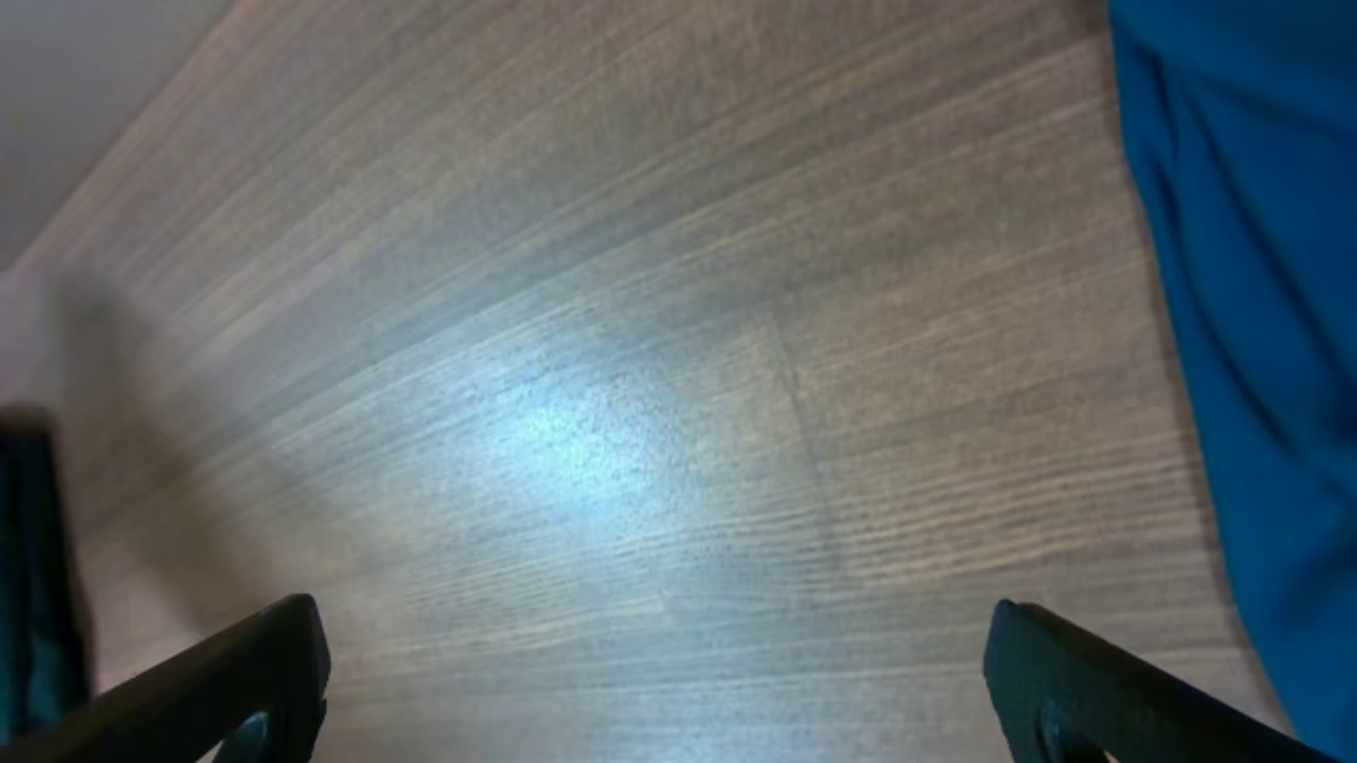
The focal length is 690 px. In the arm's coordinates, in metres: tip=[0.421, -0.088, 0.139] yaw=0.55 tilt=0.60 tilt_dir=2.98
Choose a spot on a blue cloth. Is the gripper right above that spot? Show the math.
Blue cloth: at (1237, 66)
Where the gripper would land: (879, 466)
Error right in the image ≈ 0.084 m
Error up in the image ≈ 0.107 m
Image right, in the arm's axes = (cos(yaw), sin(yaw)) = (cos(0.55), sin(0.55)) = (0.853, 0.523)
Image up, in the arm's axes = (-sin(yaw), cos(yaw)) = (-0.523, 0.853)
Move = error right × image right + error up × image up = 0.084 × (0.853, 0.523) + 0.107 × (-0.523, 0.853) = (0.016, 0.135) m
Target = tip + move = (0.421, -0.088) + (0.016, 0.135) = (0.437, 0.047) m
Distance to move = √(0.016² + 0.135²) = 0.136 m
Lined up (within 0.02 m)? 0.136 ≥ 0.02, so no
